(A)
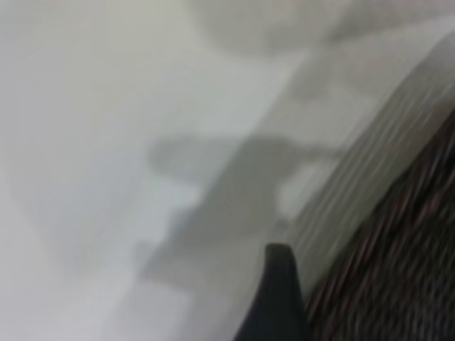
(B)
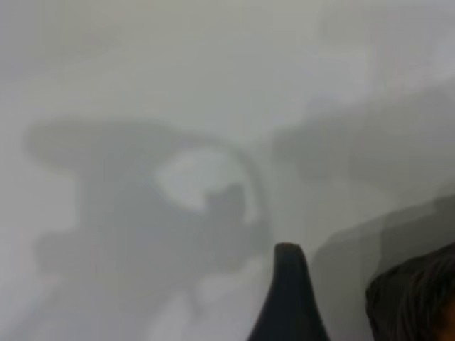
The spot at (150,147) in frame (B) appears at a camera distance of 31 centimetres.
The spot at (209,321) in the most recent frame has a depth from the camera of 31 centimetres.
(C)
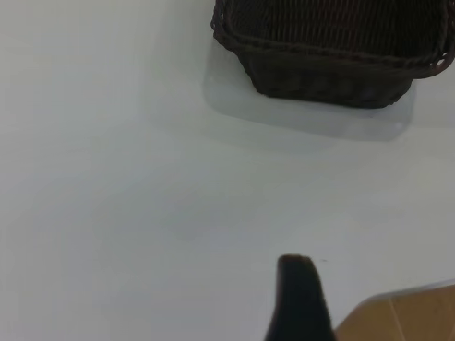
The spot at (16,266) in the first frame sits 28 centimetres from the camera.
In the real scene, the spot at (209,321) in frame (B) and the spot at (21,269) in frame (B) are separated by 13 centimetres, point to point.
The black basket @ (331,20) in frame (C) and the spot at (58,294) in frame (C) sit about 37 centimetres from each other.
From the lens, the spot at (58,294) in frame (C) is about 47 centimetres away.
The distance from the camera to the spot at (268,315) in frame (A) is 9 centimetres.
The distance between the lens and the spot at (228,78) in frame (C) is 57 centimetres.
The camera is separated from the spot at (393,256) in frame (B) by 34 centimetres.
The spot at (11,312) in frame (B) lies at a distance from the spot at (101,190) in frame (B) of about 10 centimetres.
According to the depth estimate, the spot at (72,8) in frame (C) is 61 centimetres from the camera.
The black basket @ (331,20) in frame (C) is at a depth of 58 centimetres.
